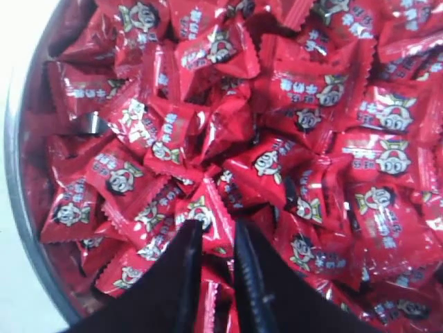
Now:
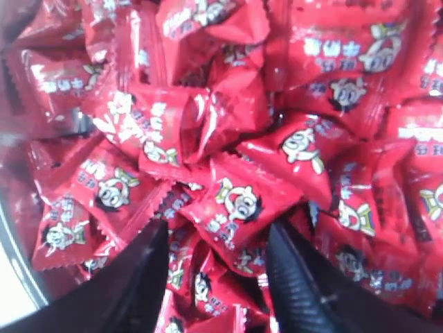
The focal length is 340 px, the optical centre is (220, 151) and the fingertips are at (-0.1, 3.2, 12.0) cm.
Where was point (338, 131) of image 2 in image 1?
[299, 149]
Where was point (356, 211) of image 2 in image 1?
[310, 204]
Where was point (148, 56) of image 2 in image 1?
[167, 79]
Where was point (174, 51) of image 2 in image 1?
[190, 78]
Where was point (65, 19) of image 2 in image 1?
[102, 44]
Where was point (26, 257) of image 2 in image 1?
[35, 231]
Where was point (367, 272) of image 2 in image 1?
[314, 254]
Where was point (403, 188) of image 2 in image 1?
[343, 190]
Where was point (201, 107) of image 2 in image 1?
[202, 120]
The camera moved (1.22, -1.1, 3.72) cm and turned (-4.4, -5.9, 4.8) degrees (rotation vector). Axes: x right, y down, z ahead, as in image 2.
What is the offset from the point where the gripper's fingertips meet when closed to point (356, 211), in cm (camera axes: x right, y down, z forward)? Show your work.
In image 1: (310, 204)
Lens distortion: small
With the camera's turn undone = (310, 204) rotated by (4.4, 5.9, -4.8) degrees = (351, 169)
Disparity in y = 169 - 211 = -42 px
Pixels from centre = 169 - 151 = 18 px
Depth = (focal length * move down - pixels from centre * move ahead) / disparity = (340 * (-1.1) - 18 * 3.72) / (-42) = (-374 - 66.96) / (-42) = -440.96 / (-42) = 10.5 cm
Right of the camera = (x - centre x) * depth / focal length = (356 - 220) * 10.5 / 340 = 4.2 cm
Down from the camera = (y - centre y) * depth / focal length = (211 - 151) * 10.5 / 340 = 1.9 cm
Offset = (right, down, depth) - fingertips = (4.2, 1.9, 10.5) - (-0.1, 3.2, 12.0) = (4.3, -1.3, -1.5) cm
Between the fingers? no
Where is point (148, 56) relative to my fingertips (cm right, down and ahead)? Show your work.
In image 1: (167, 79)
Lens distortion: small
With the camera's turn undone = (167, 79) rotated by (4.4, 5.9, -4.8) degrees = (195, 56)
Disparity in x = 195 - 148 = 47 px
Pixels from centre = 195 - 220 = -25 px
Depth = (focal length * move right - pixels from centre * move ahead) / disparity = (340 * 1.22 - (-25) * 3.72) / 47 = (414.8 - (-93)) / 47 = 507.8 / 47 = 10.8 cm
Right of the camera = (x - centre x) * depth / focal length = (148 - 220) * 10.8 / 340 = -2.3 cm
Down from the camera = (y - centre y) * depth / focal length = (56 - 151) * 10.8 / 340 = -3.0 cm
Offset = (right, down, depth) - fingertips = (-2.3, -3.0, 10.8) - (-0.1, 3.2, 12.0) = (-2.2, -6.2, -1.2) cm
Between the fingers? no
